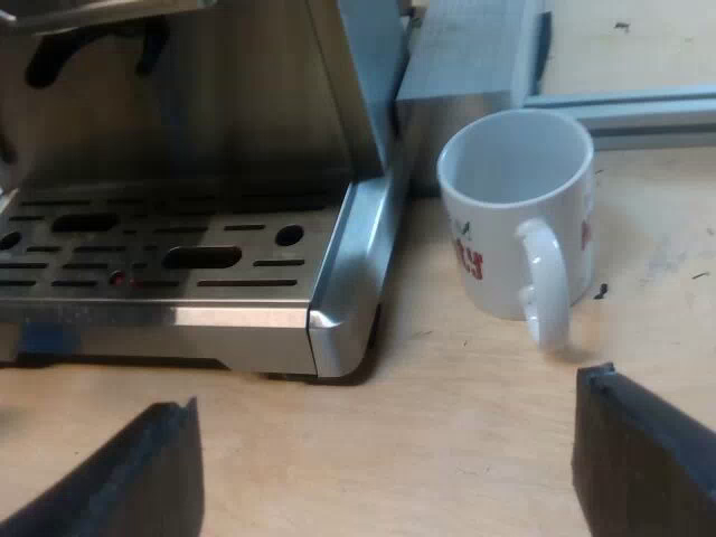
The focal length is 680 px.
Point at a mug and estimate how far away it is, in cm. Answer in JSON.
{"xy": [521, 212], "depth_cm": 34.0}
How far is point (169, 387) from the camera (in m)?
0.443
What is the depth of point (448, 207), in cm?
37.8
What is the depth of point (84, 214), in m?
0.500
